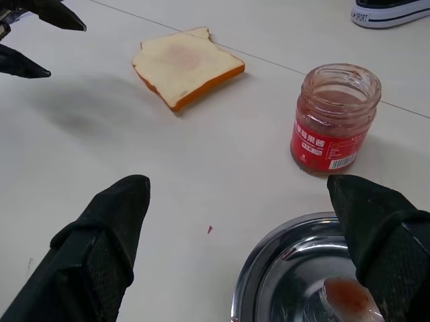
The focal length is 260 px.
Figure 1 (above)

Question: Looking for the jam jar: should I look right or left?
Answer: right

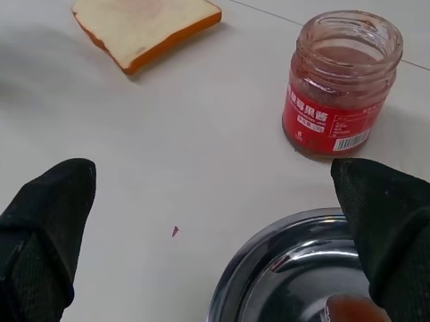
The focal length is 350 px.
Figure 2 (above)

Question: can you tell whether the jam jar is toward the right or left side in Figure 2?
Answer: right

